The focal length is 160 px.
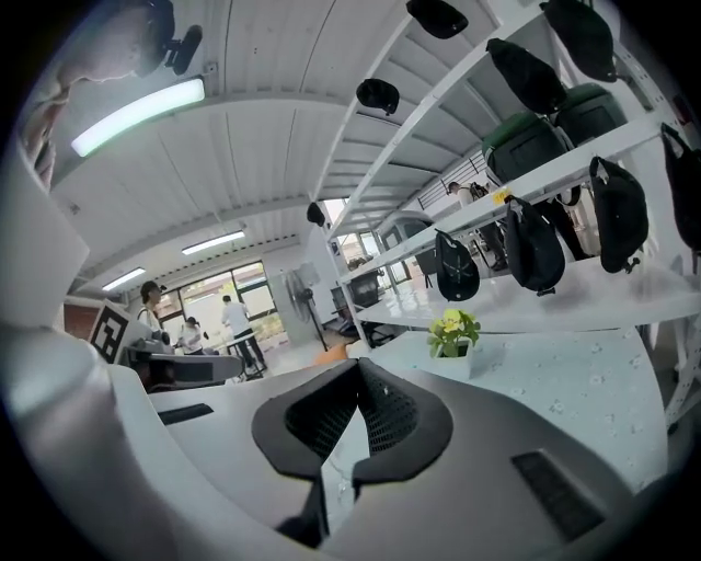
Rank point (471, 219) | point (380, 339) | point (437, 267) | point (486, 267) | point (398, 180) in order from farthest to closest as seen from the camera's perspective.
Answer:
point (486, 267)
point (380, 339)
point (398, 180)
point (437, 267)
point (471, 219)

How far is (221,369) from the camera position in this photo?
5.76 inches

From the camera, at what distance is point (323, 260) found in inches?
186.20

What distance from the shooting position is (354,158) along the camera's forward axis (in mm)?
1148

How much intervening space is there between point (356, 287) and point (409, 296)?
1.033 meters

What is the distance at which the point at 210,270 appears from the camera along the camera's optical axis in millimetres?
3561

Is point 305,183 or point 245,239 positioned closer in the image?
point 305,183

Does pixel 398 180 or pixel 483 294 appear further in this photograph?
pixel 398 180

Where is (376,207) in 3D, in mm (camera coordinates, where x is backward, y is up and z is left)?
(-1255, 570, -173)

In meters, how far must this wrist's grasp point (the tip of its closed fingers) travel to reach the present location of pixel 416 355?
0.453

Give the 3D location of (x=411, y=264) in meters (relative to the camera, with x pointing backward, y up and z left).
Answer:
(-5.515, 0.496, -1.953)

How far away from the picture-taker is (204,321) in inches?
132.81

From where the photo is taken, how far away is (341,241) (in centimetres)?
542.2

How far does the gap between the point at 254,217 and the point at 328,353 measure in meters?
2.915

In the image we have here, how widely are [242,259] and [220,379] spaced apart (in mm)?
4753

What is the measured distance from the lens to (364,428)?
0.266 m

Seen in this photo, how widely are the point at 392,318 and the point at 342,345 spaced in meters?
0.878

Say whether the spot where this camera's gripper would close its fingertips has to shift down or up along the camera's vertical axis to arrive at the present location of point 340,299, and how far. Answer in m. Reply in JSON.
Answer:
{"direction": "down", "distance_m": 0.508}

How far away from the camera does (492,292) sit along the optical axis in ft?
2.332

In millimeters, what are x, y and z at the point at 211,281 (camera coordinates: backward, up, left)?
(-3593, -53, 3767)

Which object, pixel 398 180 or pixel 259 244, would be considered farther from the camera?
pixel 259 244

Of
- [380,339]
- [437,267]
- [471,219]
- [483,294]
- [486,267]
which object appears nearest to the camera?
[471,219]

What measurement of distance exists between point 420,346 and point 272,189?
2.968 meters

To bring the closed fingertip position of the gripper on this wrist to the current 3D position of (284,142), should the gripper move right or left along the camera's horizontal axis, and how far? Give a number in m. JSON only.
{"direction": "left", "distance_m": 0.867}

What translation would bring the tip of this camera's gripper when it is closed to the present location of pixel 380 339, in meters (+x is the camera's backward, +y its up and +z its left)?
(-1.966, -0.730, -0.347)

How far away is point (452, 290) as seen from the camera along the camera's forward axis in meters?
0.541

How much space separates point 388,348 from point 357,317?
93.8cm
